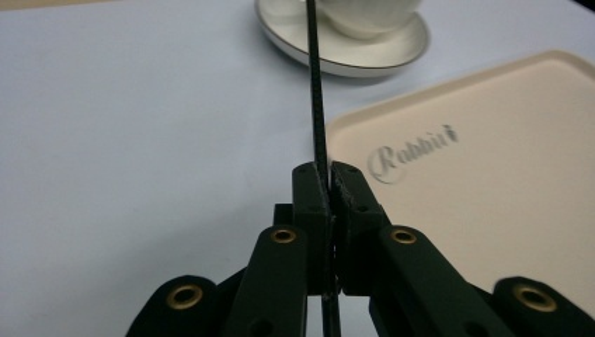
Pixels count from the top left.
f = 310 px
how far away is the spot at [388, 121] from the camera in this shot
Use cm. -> 27.3 cm
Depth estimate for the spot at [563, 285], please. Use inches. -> 8.0 in
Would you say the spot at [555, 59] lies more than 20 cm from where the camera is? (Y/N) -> Y
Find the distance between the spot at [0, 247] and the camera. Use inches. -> 6.8 in
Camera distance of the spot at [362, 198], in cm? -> 8.4 cm
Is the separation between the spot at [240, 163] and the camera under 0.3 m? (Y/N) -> Y
